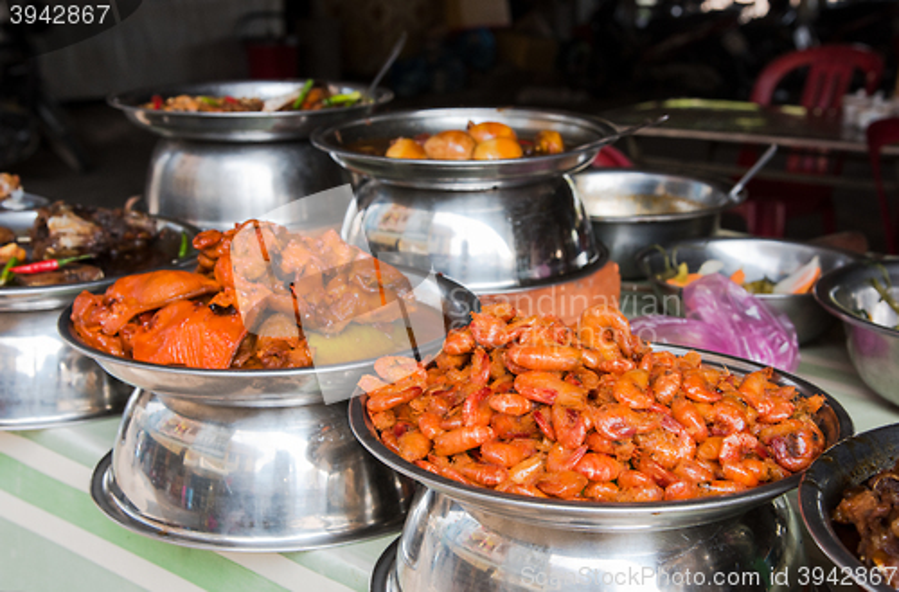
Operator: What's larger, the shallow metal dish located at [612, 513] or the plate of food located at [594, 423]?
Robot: the plate of food
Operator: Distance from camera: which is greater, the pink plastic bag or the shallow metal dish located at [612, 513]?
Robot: the pink plastic bag
